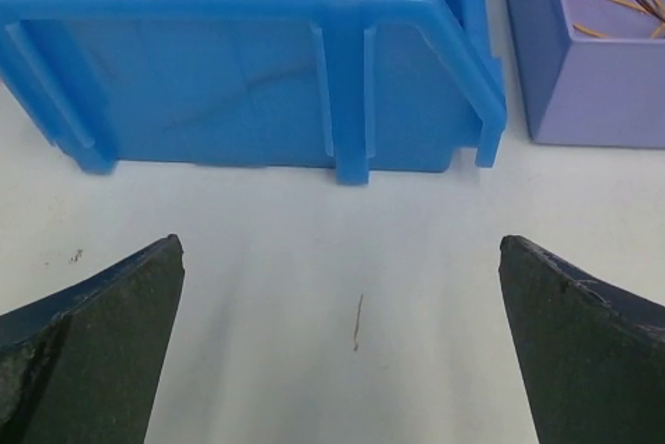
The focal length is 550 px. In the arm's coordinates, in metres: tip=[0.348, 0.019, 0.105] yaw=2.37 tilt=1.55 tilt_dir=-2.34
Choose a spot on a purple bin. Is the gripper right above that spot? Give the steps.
Purple bin: pixel (629, 90)
Where the gripper would land: (350, 374)
Error right in the picture ≈ 0.135 m
Error up in the picture ≈ 0.117 m
Picture right, in the arm's axes = (cos(yaw), sin(yaw)) = (cos(2.37), sin(2.37)) = (-0.717, 0.697)
Picture up, in the arm's axes = (-sin(yaw), cos(yaw)) = (-0.697, -0.717)
Move = error right · picture right + error up · picture up = 0.135 · (-0.717, 0.697) + 0.117 · (-0.697, -0.717) = (-0.178, 0.010) m
Goal = tip + move = (0.348, 0.019) + (-0.178, 0.010) = (0.170, 0.029) m
Distance to move = √((-0.178)² + 0.010²) = 0.178 m
Lined up (within 0.02 m)? 0.178 ≥ 0.02, so no
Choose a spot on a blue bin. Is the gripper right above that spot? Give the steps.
Blue bin: pixel (300, 27)
Where the gripper would land: (350, 374)
Error right in the picture ≈ -0.014 m
Error up in the picture ≈ 0.094 m
Picture right, in the arm's axes = (cos(yaw), sin(yaw)) = (cos(2.37), sin(2.37)) = (-0.717, 0.697)
Picture up, in the arm's axes = (-sin(yaw), cos(yaw)) = (-0.697, -0.717)
Move = error right · picture right + error up · picture up = -0.014 · (-0.717, 0.697) + 0.094 · (-0.697, -0.717) = (-0.055, -0.077) m
Goal = tip + move = (0.348, 0.019) + (-0.055, -0.077) = (0.293, -0.058) m
Distance to move = √((-0.055)² + (-0.077)²) = 0.095 m
Lined up (within 0.02 m)? 0.095 ≥ 0.02, so no
